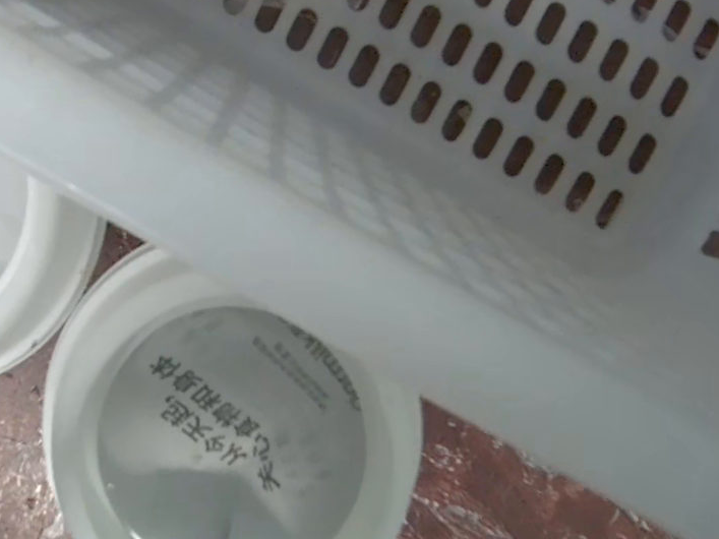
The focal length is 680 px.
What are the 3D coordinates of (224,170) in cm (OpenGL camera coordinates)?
(-1.8, 1.2, -8.9)

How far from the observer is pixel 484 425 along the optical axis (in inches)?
3.98

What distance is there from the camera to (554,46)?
201mm

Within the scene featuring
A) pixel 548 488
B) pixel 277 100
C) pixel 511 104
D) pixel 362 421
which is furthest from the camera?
pixel 548 488

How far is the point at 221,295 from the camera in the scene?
0.119m

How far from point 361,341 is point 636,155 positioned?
143mm

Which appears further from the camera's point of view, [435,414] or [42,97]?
[435,414]

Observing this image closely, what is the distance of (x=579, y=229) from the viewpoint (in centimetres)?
20.8

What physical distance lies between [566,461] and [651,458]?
11 mm

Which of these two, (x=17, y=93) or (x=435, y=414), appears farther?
(x=435, y=414)

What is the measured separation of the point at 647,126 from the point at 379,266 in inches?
5.49

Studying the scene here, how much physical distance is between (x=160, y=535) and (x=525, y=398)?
0.065m

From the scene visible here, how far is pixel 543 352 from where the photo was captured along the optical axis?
10.1 centimetres

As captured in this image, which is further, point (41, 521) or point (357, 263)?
point (41, 521)

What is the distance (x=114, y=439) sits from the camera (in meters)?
0.120

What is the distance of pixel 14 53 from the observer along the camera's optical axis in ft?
0.264

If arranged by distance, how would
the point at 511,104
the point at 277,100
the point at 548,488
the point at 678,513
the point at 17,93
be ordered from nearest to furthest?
the point at 17,93
the point at 678,513
the point at 277,100
the point at 511,104
the point at 548,488

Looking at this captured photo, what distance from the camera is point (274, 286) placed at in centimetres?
9.1

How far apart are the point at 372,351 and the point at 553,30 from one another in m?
0.137

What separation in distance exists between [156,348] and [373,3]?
0.111 metres

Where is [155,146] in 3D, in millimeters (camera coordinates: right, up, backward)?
(-27, 15, -85)

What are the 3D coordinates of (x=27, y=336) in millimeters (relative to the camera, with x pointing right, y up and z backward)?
(-61, -12, -116)

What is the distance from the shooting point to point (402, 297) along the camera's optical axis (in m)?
0.095
